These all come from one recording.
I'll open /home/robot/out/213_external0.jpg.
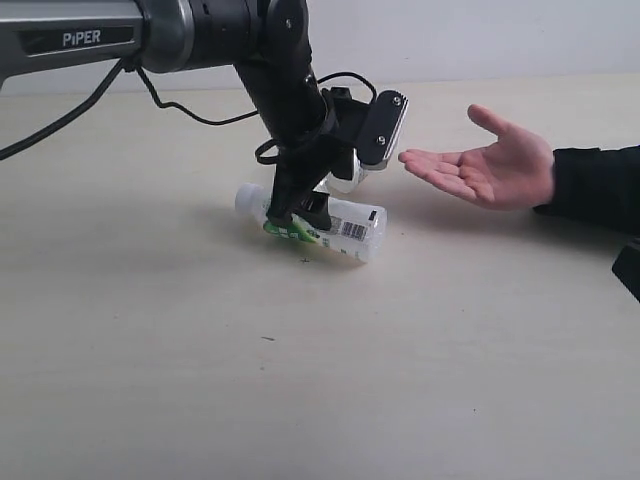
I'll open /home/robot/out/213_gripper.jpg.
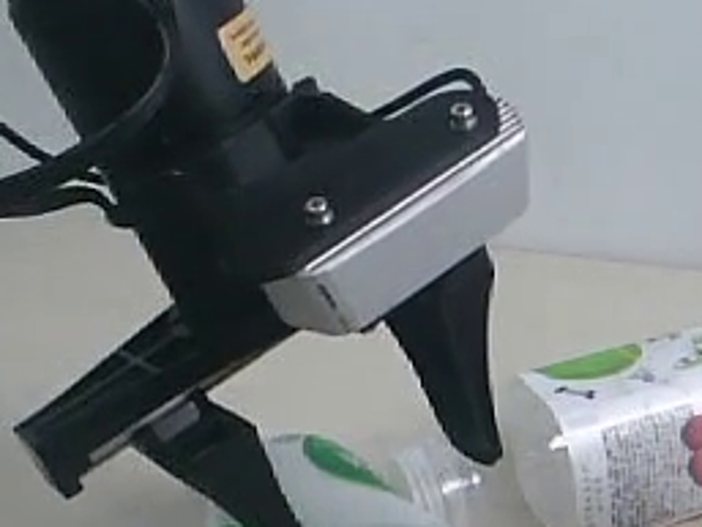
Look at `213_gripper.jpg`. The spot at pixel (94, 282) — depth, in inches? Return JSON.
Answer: {"result_in": 33}
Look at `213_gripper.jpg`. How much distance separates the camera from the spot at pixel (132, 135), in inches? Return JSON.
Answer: {"result_in": 13}
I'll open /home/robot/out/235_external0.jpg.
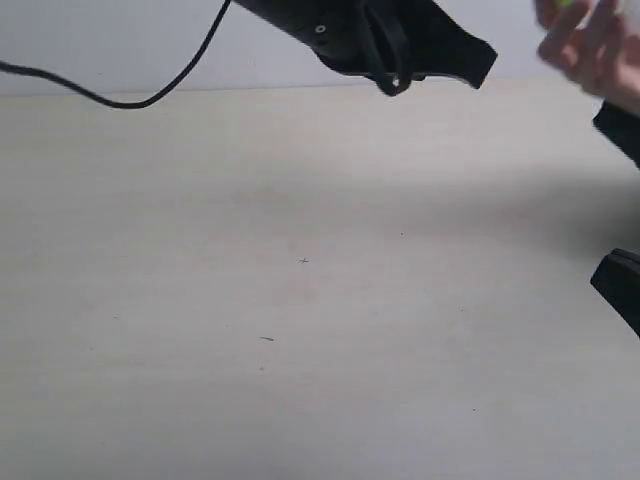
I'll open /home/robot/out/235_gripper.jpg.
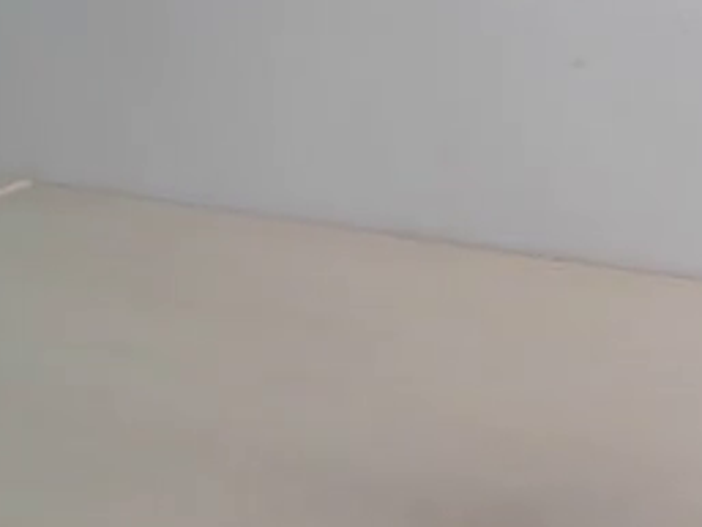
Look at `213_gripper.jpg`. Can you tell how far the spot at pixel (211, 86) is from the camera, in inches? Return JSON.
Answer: {"result_in": 13}
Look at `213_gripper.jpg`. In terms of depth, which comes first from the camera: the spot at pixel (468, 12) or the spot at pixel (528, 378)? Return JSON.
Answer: {"result": "spot at pixel (528, 378)"}
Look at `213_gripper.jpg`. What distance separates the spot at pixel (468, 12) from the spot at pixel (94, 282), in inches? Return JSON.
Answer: {"result_in": 11}
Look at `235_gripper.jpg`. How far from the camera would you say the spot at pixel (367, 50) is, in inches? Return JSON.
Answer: {"result_in": 34}
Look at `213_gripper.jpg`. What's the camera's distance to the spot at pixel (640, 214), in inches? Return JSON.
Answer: {"result_in": 30}
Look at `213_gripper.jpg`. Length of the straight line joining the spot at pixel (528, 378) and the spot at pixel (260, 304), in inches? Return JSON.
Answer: {"result_in": 8}
